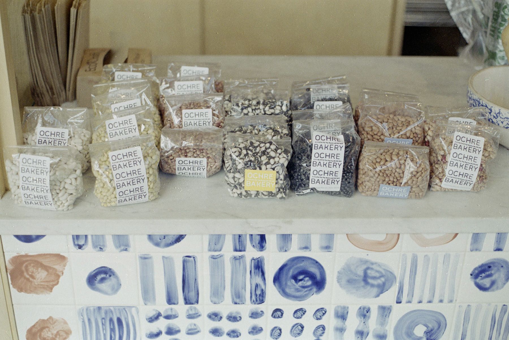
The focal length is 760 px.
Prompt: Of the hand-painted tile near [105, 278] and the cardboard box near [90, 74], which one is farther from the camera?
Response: the cardboard box

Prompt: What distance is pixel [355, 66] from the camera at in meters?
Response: roughly 2.20 m

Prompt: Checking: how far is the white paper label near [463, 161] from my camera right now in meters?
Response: roughly 1.47 m

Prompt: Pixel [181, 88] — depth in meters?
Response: roughly 1.68 m

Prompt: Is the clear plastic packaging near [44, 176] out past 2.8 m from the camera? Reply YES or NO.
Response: NO

